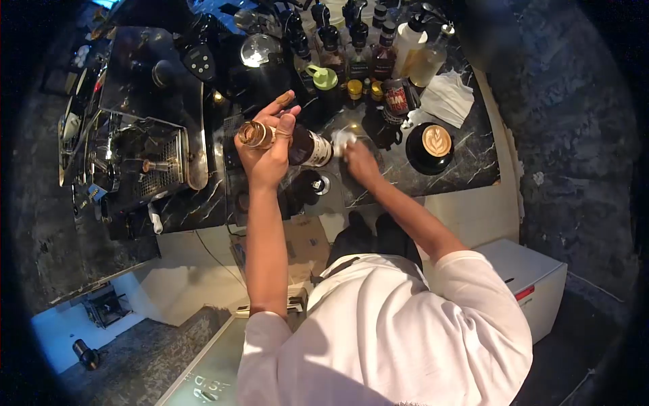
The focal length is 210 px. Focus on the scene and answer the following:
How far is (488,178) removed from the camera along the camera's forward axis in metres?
0.56

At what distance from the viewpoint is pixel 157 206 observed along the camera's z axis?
0.73 metres

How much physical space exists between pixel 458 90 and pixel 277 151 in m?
0.68

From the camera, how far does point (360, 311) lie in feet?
1.00

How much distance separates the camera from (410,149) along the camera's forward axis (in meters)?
0.59

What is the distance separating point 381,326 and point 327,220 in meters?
1.21

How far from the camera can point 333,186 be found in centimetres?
63.8

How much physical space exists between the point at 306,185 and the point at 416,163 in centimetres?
35.0

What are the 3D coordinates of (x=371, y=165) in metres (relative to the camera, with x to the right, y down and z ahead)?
(0.111, -0.110, 0.540)

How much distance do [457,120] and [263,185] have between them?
0.65 metres

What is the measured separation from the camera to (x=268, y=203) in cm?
30.2

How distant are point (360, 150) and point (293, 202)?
0.26 meters

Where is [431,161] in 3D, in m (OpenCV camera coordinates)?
(0.321, -0.141, 0.589)

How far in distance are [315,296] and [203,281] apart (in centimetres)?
198.2

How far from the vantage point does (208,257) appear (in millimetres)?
1705

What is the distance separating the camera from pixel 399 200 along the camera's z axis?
18.33 inches

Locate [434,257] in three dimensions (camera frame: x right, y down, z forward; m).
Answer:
(0.204, 0.098, 0.362)

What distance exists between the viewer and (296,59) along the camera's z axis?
0.45 m
